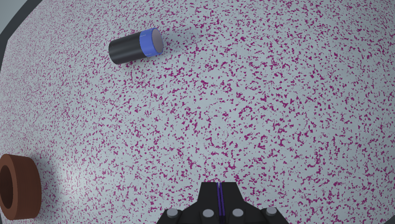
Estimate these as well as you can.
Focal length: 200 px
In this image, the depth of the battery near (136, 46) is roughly 21.4cm.
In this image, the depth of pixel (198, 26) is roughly 23.4cm.
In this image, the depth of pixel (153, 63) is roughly 23.8cm.
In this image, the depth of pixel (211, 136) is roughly 19.6cm.
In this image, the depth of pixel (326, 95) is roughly 17.4cm.
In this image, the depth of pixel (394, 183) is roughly 12.9cm.
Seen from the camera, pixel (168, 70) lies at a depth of 22.9cm.
